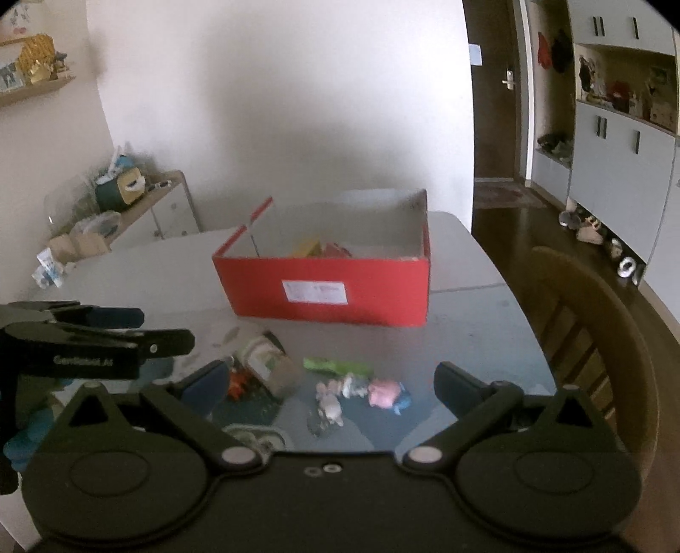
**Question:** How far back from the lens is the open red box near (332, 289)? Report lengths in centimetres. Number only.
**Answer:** 37.2

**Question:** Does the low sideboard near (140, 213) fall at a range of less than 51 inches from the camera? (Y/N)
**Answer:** Y

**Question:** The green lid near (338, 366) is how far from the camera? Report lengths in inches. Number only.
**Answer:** 13.2

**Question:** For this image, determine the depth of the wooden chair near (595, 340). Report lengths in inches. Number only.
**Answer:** 13.4

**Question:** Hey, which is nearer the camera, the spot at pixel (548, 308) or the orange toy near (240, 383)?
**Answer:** orange toy near (240, 383)

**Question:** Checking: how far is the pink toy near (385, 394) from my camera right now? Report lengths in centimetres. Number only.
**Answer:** 28.2

